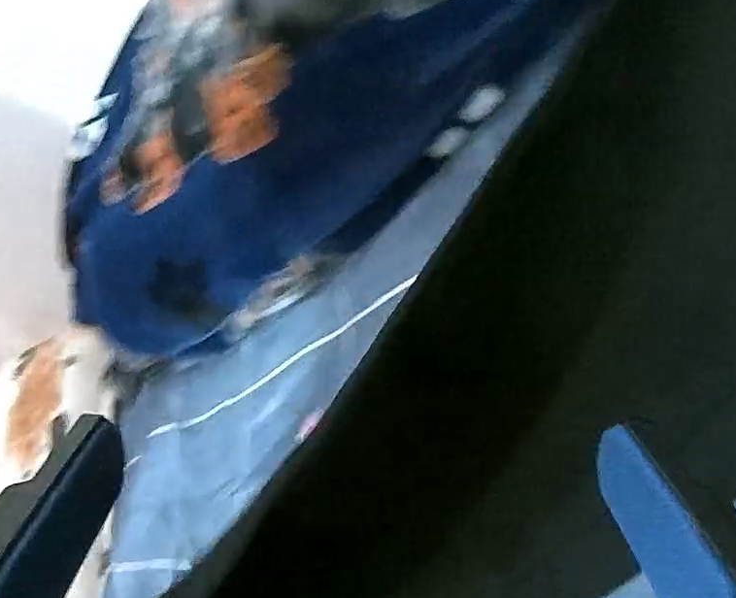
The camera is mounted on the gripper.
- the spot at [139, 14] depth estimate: 0.394 m
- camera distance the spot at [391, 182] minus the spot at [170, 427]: -0.208 m
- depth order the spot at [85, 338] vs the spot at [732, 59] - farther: The spot at [85, 338]
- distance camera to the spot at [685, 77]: 0.190 m
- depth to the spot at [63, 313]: 0.784 m
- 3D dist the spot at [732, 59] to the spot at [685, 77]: 0.020 m
